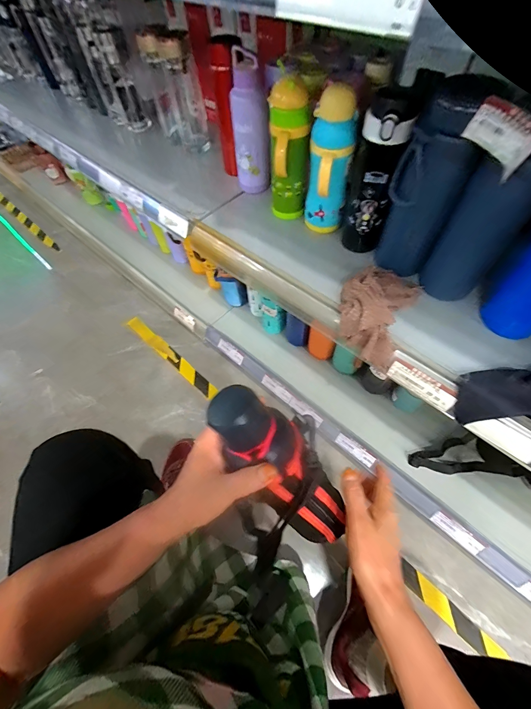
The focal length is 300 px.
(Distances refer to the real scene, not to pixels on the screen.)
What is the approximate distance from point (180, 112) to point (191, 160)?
10.0cm

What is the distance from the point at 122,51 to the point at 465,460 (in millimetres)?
1209

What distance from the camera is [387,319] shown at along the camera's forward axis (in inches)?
17.00

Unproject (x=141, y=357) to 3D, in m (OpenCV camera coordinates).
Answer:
(-0.389, 0.009, 0.937)

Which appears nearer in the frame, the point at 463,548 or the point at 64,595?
the point at 64,595

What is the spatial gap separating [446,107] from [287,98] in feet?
0.788

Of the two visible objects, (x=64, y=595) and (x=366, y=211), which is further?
(x=366, y=211)

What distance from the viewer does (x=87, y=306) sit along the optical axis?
3.412ft

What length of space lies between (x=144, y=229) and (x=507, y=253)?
1.038m

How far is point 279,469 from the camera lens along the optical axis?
0.886 ft

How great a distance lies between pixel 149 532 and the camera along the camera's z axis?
0.886ft

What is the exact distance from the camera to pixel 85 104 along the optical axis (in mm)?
992

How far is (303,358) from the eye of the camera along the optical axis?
2.703 feet

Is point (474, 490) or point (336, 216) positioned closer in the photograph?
point (336, 216)

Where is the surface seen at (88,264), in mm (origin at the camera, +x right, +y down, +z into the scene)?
(-719, -367, 1214)

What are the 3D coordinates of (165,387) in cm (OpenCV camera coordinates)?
(-30.1, 9.7, 89.4)

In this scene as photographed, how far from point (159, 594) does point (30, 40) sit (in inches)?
62.41

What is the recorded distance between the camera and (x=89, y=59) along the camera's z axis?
0.791 meters

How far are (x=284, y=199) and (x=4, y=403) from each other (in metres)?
0.955

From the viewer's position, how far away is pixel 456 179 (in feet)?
1.193

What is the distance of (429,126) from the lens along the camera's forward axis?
330 millimetres

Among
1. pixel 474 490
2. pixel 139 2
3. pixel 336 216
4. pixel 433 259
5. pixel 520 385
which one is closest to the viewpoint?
pixel 520 385

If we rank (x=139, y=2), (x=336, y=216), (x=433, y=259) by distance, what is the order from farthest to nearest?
(x=139, y=2) > (x=336, y=216) > (x=433, y=259)
